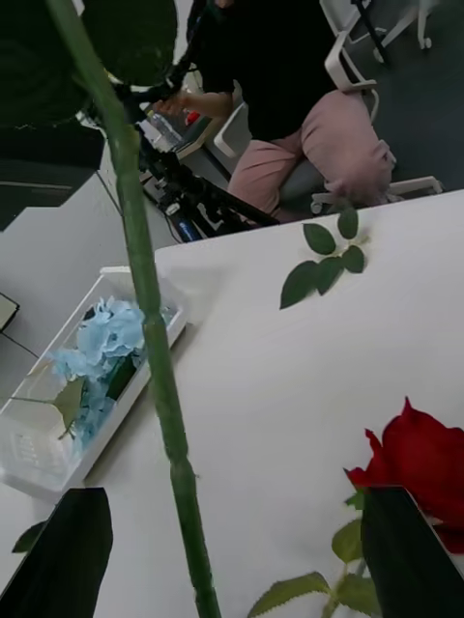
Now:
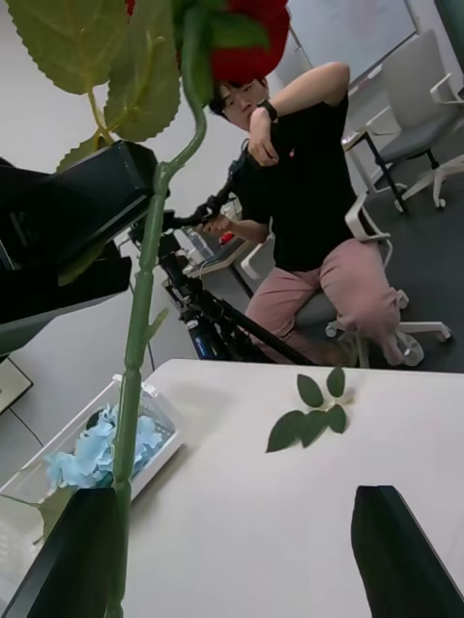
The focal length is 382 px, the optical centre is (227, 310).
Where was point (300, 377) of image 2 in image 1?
[307, 227]
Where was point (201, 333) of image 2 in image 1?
[185, 217]
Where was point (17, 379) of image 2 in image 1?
[4, 305]
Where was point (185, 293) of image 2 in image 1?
[159, 171]
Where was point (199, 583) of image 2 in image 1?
[233, 437]
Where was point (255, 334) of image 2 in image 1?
[241, 212]
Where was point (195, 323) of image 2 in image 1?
[176, 206]
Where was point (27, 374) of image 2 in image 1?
[11, 297]
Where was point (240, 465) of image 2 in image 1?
[253, 327]
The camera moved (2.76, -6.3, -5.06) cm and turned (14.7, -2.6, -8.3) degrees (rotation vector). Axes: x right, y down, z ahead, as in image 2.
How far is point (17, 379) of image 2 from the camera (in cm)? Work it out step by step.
Match in image 1: (4, 305)
Lens distortion: small
Corrected for the turn = (4, 305) rotated by (-14.7, 2.6, 8.3) degrees = (19, 372)
Disparity in y = 372 − 379 = -7 px, too small to triangulate
Estimated depth ≈ 205.4 cm
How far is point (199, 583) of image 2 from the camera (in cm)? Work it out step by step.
Match in image 1: (233, 437)
Lens distortion: too large to triangulate
Estimated depth ≈ 42.7 cm
